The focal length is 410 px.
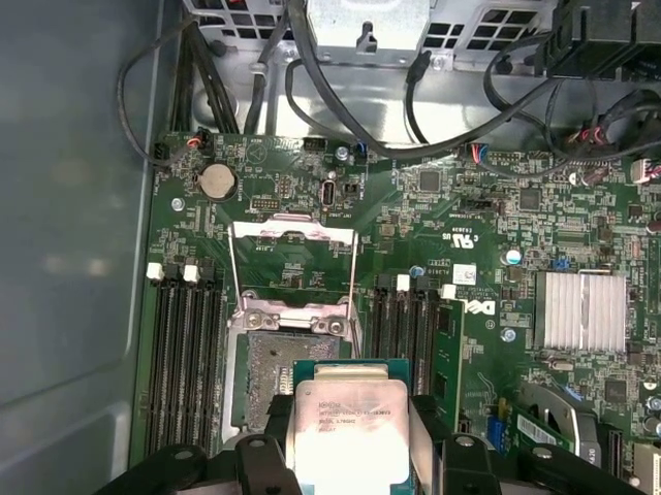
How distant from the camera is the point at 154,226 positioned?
0.787ft

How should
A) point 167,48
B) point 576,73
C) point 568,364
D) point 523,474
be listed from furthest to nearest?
point 167,48 > point 568,364 > point 576,73 > point 523,474

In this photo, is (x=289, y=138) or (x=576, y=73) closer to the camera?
(x=576, y=73)

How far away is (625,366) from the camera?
0.227m

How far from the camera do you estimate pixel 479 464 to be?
0.317ft

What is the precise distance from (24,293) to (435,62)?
0.809 ft

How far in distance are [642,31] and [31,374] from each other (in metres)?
0.279

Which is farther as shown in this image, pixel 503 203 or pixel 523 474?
pixel 503 203

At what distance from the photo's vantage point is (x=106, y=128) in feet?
0.647

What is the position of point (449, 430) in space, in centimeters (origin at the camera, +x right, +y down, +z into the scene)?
(3.5, 5.2, 11.8)

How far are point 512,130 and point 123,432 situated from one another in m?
0.289

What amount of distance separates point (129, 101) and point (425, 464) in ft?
0.713

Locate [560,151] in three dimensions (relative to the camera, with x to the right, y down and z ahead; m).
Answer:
(0.129, -0.056, 0.225)

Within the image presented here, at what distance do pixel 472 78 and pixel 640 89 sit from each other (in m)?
0.089

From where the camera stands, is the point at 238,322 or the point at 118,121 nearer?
the point at 118,121

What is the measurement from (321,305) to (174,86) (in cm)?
16.8

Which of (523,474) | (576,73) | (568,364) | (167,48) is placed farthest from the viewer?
(167,48)

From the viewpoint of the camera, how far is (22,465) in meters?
0.157

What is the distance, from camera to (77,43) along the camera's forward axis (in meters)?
0.172

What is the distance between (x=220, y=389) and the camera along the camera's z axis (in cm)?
23.3

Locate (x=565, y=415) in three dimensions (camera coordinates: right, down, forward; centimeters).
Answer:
(9.8, 6.7, 16.7)

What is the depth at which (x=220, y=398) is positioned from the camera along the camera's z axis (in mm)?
232

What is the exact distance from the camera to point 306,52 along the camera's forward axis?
174 millimetres
